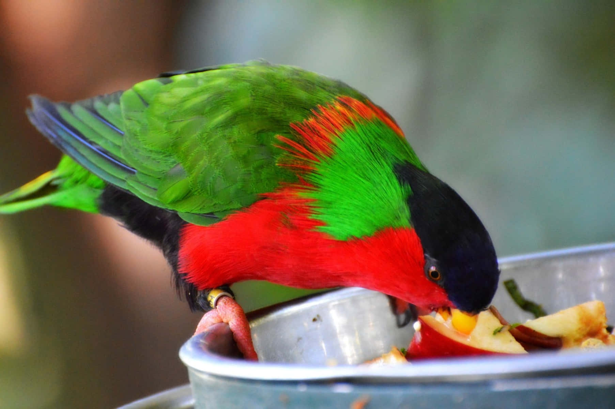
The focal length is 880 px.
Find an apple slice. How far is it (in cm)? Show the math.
Pixel: (459, 341)
Edges: (412, 339), (514, 339)
Size in pixels = 514 - 412 = 102 px
True size ~ 3.3 cm
Depth = focal length * true size / size in pixels = 880 * 3.3 / 102 = 28.5 cm
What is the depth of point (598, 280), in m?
0.32
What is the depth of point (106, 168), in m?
0.41
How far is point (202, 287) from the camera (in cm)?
38.3
